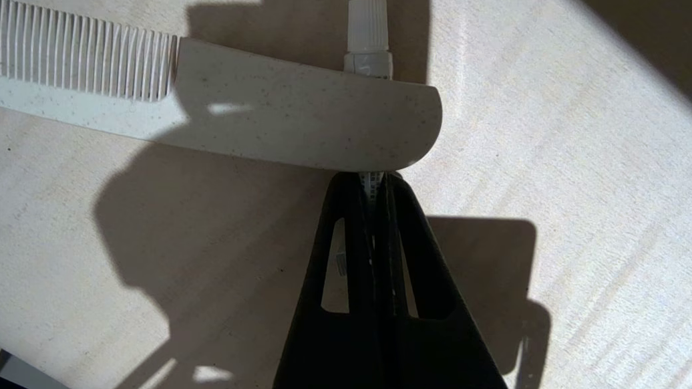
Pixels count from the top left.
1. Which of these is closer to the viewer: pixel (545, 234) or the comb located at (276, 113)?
the comb located at (276, 113)
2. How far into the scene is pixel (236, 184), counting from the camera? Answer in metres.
0.115 m
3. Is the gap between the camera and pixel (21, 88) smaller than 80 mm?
no
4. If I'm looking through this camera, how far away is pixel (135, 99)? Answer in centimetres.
10.3 cm
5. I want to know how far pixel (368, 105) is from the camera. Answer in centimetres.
9.9 cm
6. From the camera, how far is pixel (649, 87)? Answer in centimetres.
11.0 cm
